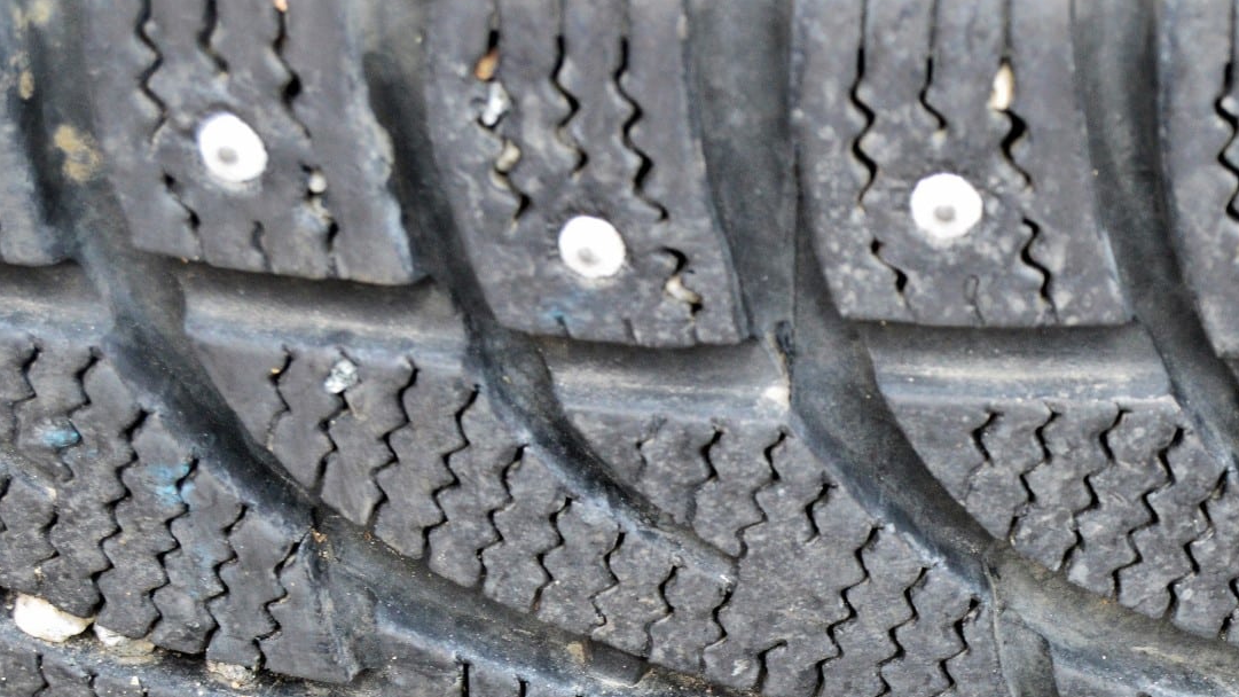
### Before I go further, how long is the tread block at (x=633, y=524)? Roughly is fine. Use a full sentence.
Lengthwise, the tread block at (x=633, y=524) comes in at around 9 centimeters.

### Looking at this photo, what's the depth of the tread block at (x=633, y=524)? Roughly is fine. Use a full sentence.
From the lens, the tread block at (x=633, y=524) is about 35 centimeters away.

